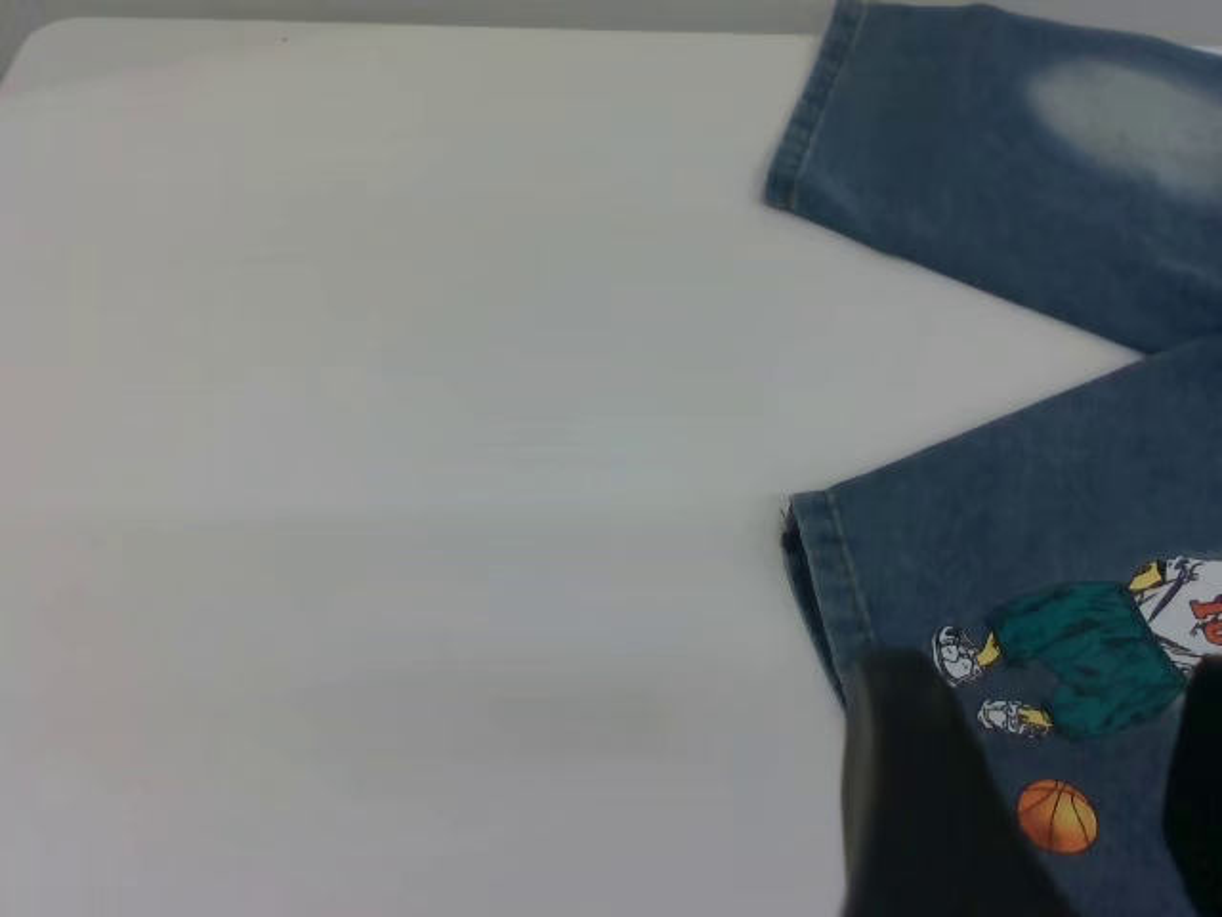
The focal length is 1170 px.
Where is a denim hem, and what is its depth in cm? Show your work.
Location: (821, 572)
Endpoints: (799, 494), (851, 673)
Size in the image = √((851 - 799)² + (673 - 494)²) = 186 px
Real size ≈ 7.6 cm
Depth = focal length · real size / size in the image = 1170 · 7.6 / 186 = 47.8 cm
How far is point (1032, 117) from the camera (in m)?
0.637
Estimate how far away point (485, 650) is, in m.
0.462
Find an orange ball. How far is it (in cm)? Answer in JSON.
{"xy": [1058, 820], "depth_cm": 42.1}
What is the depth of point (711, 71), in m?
0.672
